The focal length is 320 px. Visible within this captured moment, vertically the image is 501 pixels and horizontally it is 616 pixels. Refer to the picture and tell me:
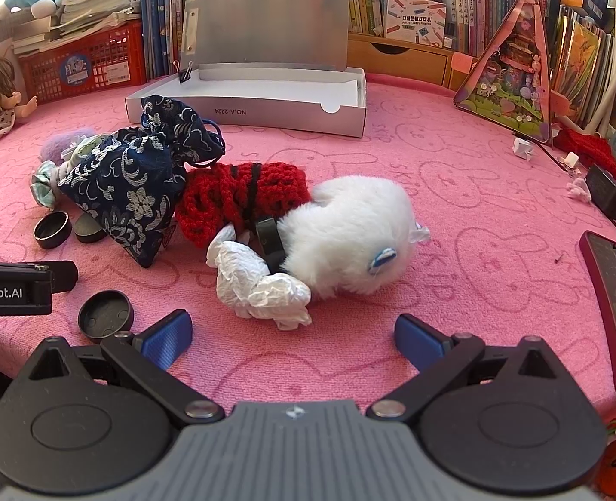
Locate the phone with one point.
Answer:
(614, 306)

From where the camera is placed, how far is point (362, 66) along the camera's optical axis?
523 mm

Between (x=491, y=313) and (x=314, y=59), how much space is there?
506 mm

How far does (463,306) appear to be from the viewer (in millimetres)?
166

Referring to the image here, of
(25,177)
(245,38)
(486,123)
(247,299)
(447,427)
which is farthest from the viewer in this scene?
(245,38)

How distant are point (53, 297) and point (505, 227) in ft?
1.076

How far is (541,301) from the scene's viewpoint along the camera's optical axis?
169 mm

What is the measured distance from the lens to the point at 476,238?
0.692 feet

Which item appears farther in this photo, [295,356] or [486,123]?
[486,123]

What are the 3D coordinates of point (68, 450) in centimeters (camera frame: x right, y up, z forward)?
(-4.1, -3.6, 3.5)

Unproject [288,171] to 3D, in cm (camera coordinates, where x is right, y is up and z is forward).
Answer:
(-1.1, 4.6, 18.1)

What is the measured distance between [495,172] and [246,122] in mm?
277

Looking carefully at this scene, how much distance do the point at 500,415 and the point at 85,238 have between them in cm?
23.6

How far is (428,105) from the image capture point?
452 mm

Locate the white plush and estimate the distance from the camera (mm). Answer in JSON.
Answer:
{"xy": [351, 232], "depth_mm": 146}

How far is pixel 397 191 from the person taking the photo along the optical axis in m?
0.164

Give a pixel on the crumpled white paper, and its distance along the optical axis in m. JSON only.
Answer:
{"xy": [263, 284], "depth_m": 0.140}

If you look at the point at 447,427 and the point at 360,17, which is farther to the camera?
the point at 360,17

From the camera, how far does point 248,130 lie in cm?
31.7

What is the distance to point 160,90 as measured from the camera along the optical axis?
0.391m
